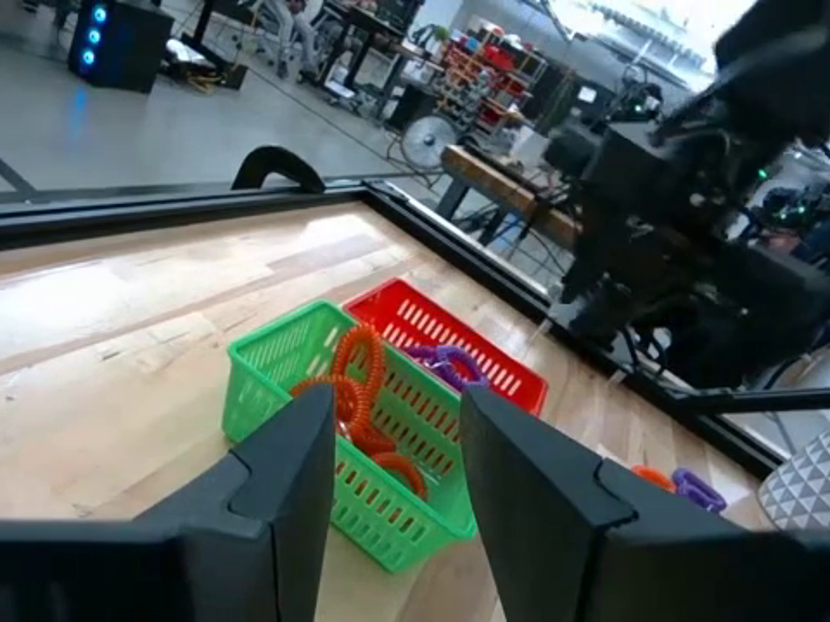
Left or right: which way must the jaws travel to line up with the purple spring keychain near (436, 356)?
right
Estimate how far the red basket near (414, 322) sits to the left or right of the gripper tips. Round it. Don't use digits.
right by three centimetres
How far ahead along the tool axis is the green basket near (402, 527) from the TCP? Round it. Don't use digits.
twelve centimetres
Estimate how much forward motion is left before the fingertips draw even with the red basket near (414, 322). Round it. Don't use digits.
thirty-four centimetres
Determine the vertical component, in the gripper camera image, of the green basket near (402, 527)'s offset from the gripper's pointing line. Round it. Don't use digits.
down by thirteen centimetres
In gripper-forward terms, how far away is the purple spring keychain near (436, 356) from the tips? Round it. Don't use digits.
twenty-eight centimetres
